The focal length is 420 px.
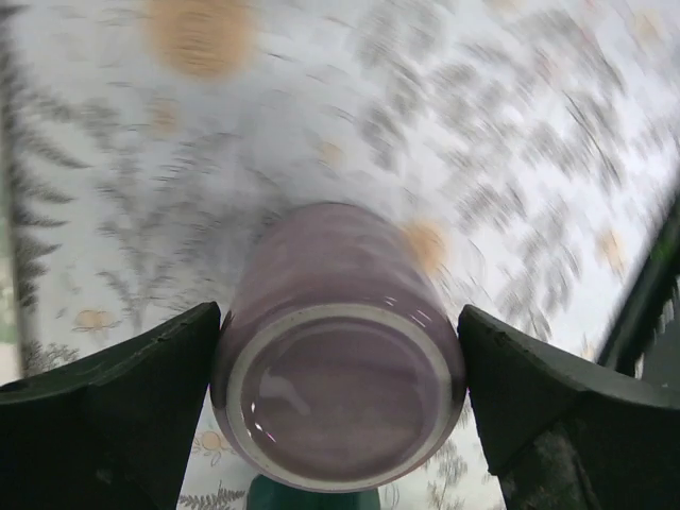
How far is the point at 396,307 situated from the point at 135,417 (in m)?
0.07

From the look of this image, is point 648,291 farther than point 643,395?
Yes

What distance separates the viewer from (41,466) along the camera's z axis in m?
0.06

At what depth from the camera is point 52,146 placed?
188mm

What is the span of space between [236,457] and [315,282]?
17.5cm

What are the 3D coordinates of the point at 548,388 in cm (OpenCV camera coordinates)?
(4.2, 2.6, 8.4)

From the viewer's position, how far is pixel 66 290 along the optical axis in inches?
8.19

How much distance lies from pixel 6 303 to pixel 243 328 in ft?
0.53

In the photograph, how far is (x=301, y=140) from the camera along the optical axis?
191mm

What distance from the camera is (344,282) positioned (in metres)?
0.11

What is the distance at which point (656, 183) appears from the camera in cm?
20.0

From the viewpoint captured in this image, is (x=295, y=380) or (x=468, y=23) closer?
(x=295, y=380)

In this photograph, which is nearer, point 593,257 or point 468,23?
point 468,23

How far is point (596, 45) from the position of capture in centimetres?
18.2

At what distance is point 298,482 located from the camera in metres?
0.13

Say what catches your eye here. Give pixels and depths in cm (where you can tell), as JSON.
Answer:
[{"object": "mauve-grey ceramic mug", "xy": [340, 408], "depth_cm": 11.7}, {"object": "mauve mug", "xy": [330, 267]}]

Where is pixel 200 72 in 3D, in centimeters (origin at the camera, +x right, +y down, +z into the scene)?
(-6.2, -8.2, 18.2)

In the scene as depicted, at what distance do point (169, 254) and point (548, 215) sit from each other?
18.8 cm
